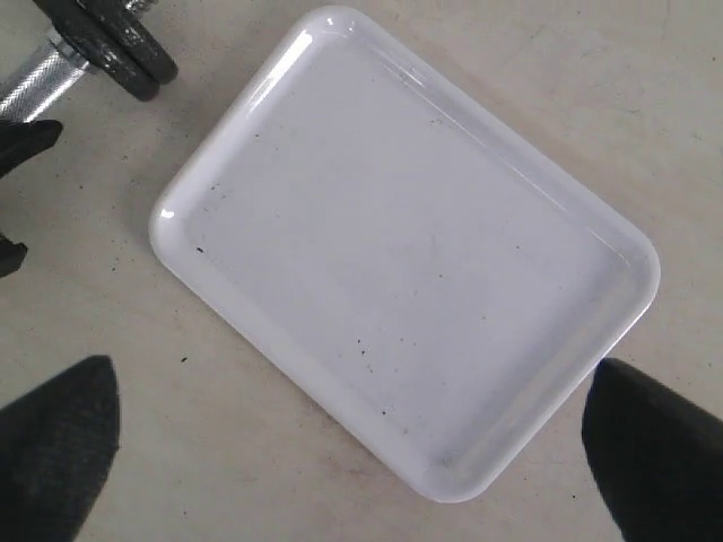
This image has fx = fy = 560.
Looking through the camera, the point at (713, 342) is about 31 cm away.
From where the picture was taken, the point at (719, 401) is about 31 cm away.
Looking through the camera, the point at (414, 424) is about 33 cm away.
